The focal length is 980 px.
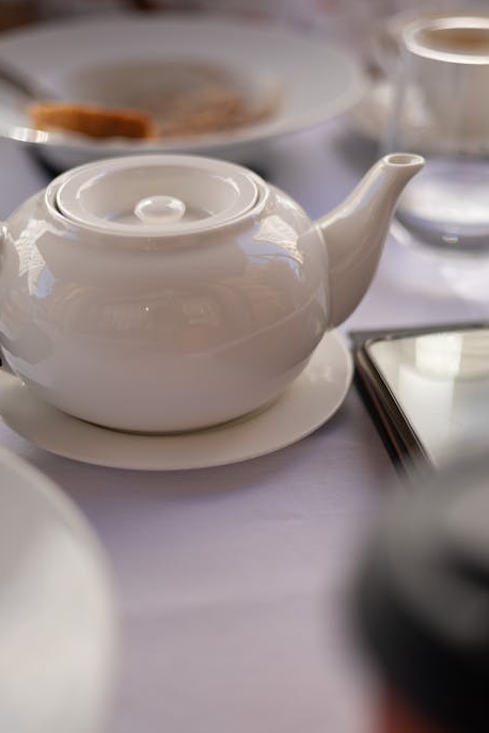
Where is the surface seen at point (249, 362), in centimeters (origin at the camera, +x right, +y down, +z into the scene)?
(0, 0, 38)

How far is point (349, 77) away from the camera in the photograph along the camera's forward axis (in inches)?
28.7

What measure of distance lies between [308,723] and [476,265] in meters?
0.36

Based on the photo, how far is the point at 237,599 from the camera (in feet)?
1.08

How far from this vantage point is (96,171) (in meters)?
0.41

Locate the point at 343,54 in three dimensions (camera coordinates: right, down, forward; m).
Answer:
(0.08, -0.24, 0.76)

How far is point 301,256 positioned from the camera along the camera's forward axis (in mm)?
394

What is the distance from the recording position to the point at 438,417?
398 mm

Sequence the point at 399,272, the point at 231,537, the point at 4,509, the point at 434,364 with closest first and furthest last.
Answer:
1. the point at 4,509
2. the point at 231,537
3. the point at 434,364
4. the point at 399,272

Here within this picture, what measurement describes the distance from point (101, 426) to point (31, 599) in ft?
0.51

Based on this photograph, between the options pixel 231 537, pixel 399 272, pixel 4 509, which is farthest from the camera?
pixel 399 272

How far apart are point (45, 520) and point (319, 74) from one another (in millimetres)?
568

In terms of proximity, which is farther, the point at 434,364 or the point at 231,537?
the point at 434,364

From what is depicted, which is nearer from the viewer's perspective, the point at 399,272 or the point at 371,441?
the point at 371,441

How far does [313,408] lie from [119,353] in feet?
0.31

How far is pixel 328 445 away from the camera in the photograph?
0.41m

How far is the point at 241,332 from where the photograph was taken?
0.37 m

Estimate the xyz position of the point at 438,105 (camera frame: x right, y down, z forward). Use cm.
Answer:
(12, -17, 63)

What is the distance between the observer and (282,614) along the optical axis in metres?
0.32

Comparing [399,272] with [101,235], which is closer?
[101,235]

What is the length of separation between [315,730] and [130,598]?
0.08 meters

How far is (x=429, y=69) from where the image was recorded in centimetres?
60

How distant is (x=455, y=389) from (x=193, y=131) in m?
0.34
